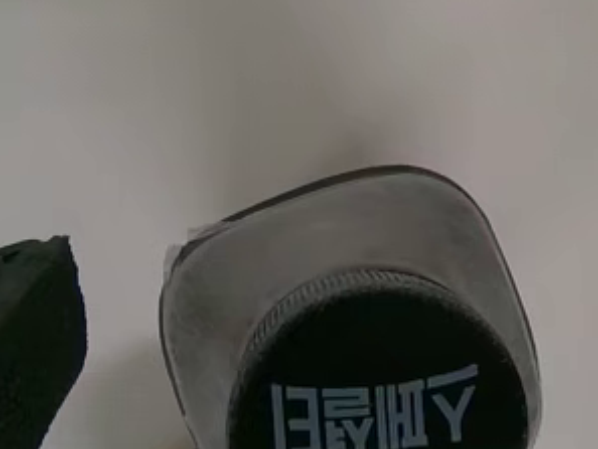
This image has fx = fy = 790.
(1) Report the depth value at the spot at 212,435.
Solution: 5.4 inches
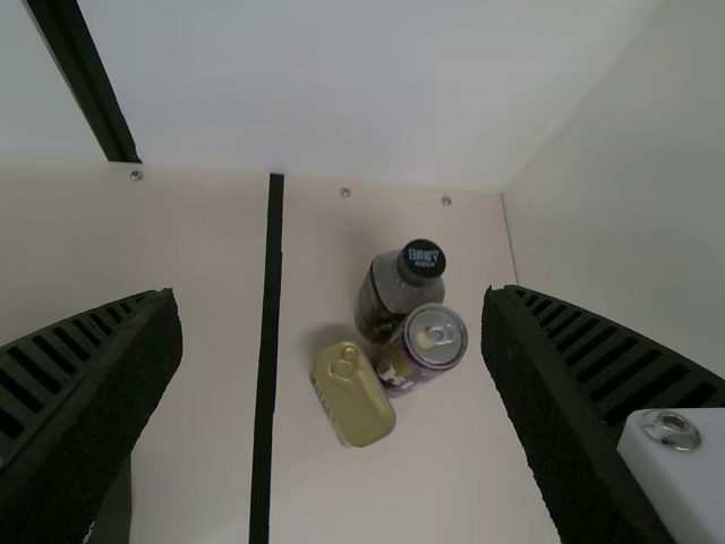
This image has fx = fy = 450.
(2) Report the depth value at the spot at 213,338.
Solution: 18.8 inches
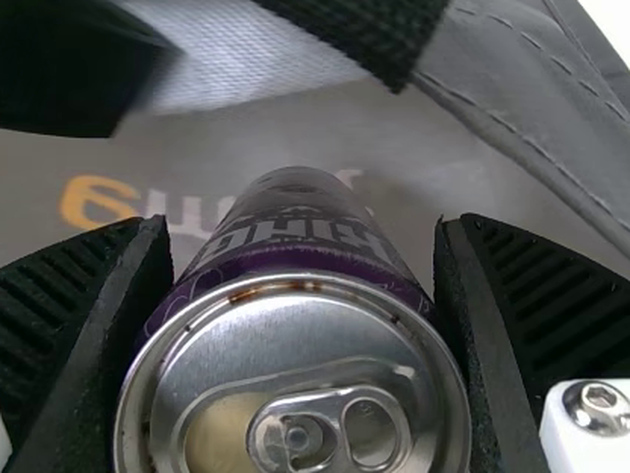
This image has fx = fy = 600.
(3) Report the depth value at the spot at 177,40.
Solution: 4.8 inches
